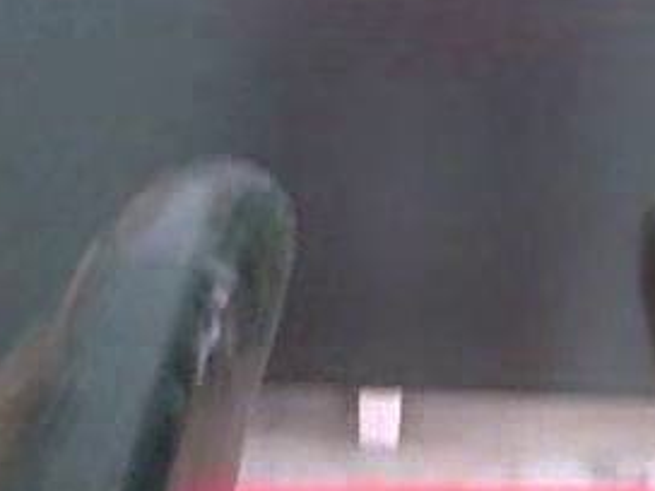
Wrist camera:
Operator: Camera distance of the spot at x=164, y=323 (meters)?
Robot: 0.067 m
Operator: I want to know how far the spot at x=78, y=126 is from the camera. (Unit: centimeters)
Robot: 53.1 cm
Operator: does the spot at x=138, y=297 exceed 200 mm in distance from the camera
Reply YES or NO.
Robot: NO
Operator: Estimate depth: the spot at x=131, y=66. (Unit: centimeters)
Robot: 50.5 cm
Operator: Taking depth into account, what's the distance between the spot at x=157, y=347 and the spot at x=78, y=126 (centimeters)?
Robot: 48.7 cm
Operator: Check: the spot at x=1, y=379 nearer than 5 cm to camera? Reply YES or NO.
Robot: NO
